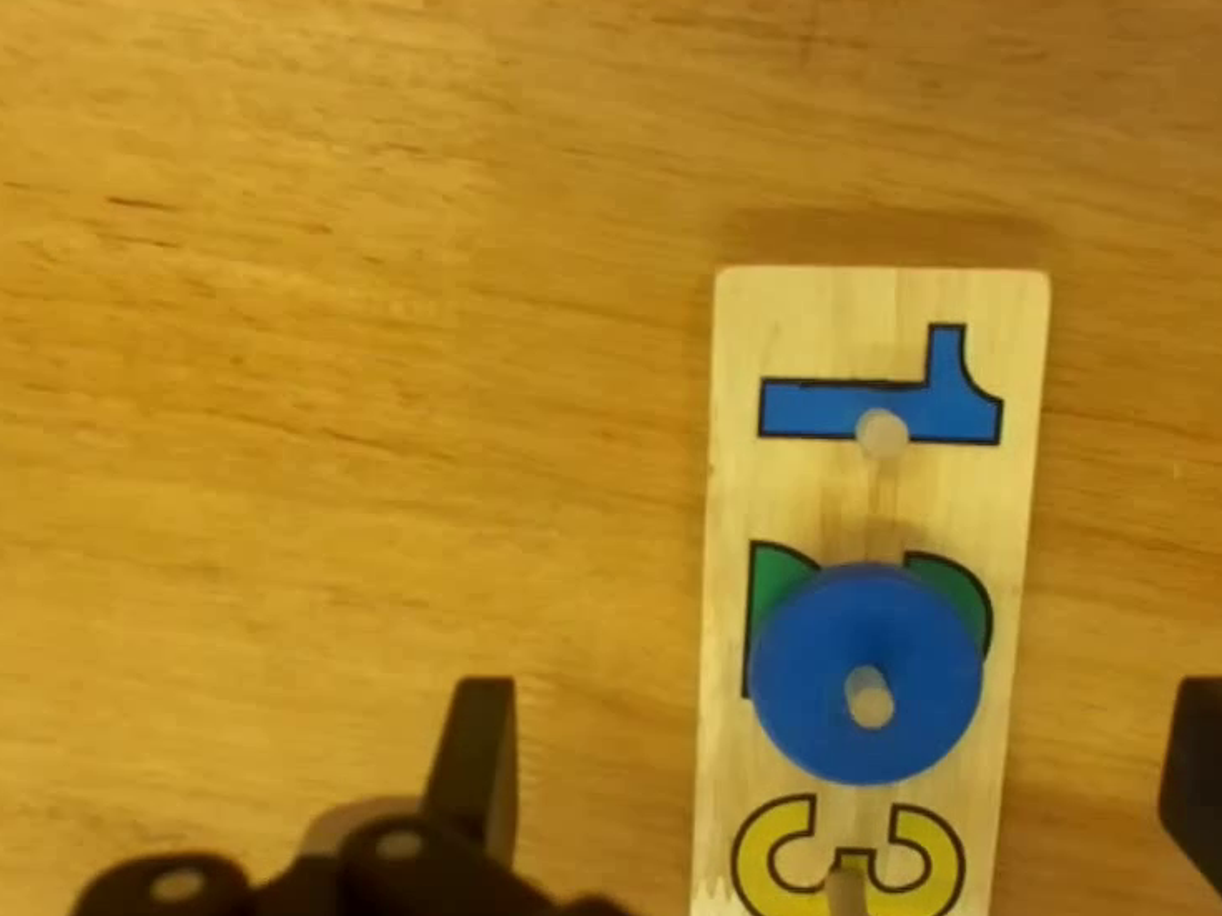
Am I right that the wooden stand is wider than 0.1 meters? No.
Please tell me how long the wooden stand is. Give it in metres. 0.103
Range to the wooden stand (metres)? 0.199
